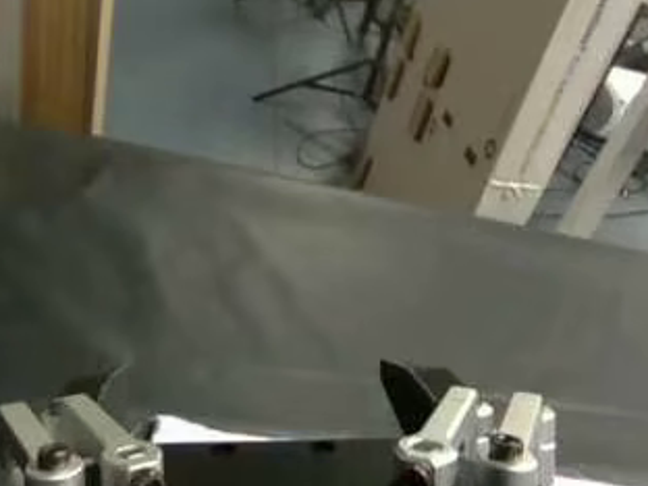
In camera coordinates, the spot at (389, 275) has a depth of 389 mm.
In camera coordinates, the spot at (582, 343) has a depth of 390 mm.
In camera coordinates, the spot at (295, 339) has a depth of 329 mm.
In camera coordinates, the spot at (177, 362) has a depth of 297 mm.
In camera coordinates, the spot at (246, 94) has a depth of 2382 mm.
